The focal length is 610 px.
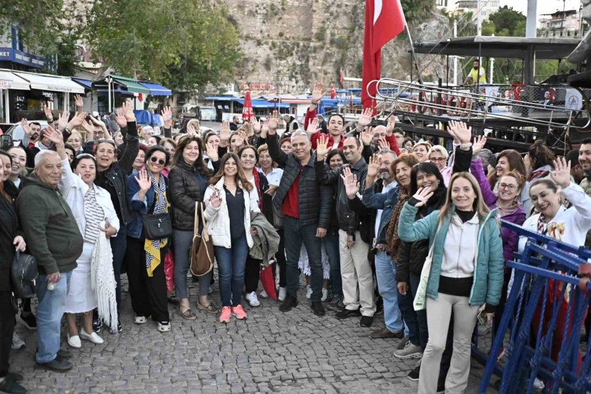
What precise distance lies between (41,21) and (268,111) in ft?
114

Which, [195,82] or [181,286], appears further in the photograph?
[195,82]

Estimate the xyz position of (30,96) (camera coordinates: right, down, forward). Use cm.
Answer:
(-991, -377, 2275)

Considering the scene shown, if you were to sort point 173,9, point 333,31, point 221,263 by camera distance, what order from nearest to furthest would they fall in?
point 221,263, point 173,9, point 333,31

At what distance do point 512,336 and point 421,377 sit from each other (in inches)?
27.9

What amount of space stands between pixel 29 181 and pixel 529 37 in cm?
1187

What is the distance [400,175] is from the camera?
5.25 metres

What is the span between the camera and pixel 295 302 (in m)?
6.77

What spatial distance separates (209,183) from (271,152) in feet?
2.65

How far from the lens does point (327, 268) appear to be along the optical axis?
6.84 meters

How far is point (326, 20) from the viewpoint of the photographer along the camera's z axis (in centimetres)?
6372

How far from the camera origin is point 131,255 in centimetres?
604

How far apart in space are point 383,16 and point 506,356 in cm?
663

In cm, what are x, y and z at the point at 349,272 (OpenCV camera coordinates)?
(56, 79, 638)

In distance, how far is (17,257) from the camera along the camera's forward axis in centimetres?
450

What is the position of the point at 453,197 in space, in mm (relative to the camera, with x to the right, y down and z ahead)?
(1115, 7, 4293)

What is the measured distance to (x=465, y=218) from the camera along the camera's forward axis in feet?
14.1

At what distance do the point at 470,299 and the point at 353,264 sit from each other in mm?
2243

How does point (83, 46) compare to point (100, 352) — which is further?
point (83, 46)

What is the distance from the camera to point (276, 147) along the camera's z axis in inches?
263

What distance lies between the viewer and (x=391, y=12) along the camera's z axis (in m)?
9.58

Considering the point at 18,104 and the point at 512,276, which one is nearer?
the point at 512,276

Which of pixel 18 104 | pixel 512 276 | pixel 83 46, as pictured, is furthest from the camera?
pixel 83 46
